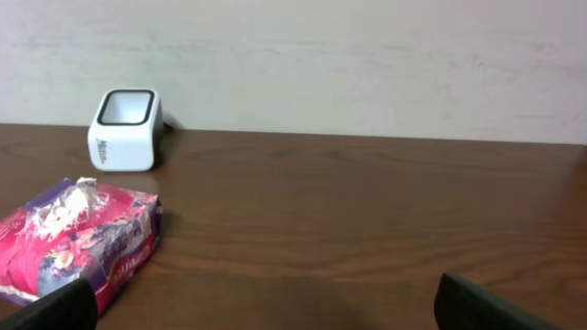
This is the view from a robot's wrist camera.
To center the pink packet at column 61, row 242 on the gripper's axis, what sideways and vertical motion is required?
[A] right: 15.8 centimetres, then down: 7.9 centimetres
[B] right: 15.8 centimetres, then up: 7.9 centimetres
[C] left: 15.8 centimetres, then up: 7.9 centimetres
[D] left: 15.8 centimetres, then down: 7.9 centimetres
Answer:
[D]
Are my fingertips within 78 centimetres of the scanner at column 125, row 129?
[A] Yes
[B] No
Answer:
[A]
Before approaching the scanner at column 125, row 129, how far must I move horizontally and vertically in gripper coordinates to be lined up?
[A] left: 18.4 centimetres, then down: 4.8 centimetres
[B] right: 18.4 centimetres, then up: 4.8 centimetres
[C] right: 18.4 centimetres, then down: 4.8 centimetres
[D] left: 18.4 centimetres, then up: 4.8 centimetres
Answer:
[A]
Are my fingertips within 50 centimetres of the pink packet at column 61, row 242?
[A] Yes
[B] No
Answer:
[A]
